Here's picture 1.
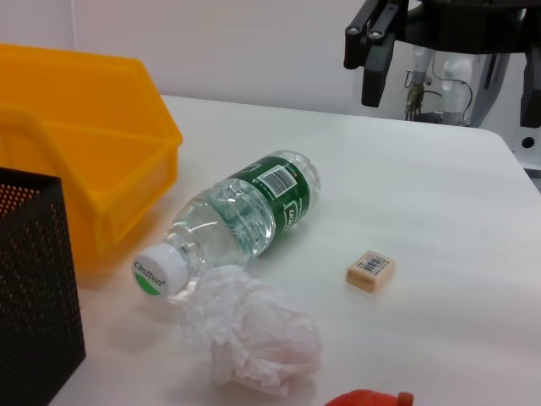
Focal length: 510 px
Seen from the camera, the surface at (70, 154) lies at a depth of 442 millimetres.
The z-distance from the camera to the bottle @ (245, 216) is 346 millimetres.
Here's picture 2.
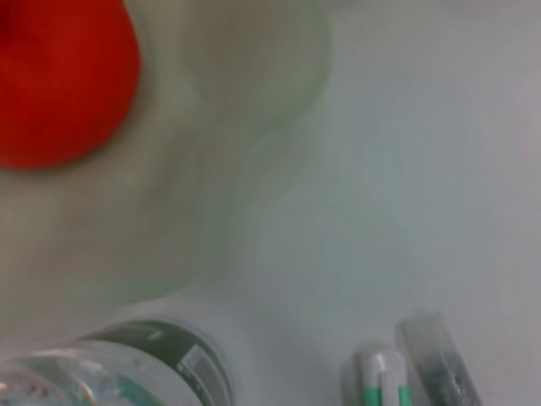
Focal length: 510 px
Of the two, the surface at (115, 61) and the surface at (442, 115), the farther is the surface at (442, 115).
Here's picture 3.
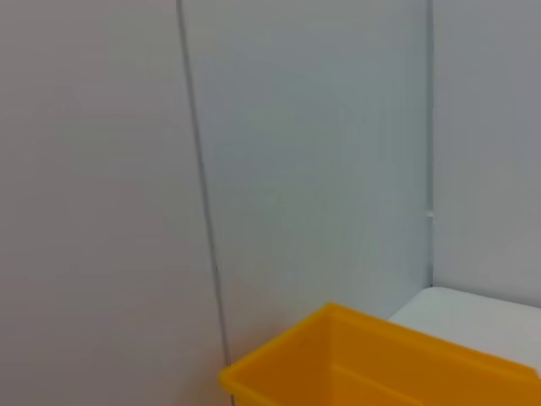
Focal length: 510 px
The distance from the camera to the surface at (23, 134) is 302 millimetres.
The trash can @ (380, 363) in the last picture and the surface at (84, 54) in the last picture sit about 335 millimetres from each other.
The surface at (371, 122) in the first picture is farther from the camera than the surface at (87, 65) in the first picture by 274 millimetres.
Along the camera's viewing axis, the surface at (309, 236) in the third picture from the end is 417 millimetres out.
